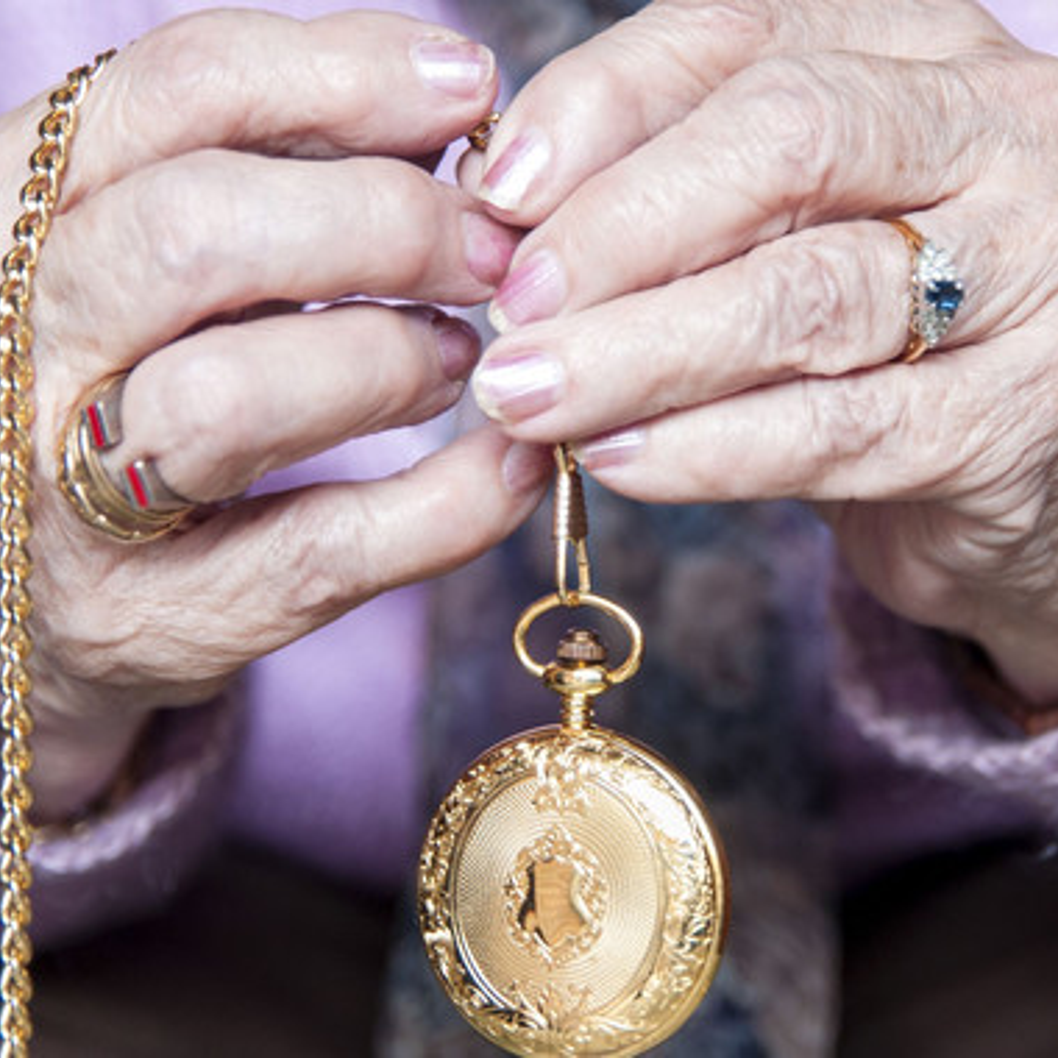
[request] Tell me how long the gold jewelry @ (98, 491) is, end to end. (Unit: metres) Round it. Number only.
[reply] 0.02
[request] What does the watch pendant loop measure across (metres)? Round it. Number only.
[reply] 0.02
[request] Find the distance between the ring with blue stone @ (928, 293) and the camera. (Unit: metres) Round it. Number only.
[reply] 0.34
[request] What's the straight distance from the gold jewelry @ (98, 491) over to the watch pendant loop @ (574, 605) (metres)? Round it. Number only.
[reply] 0.08
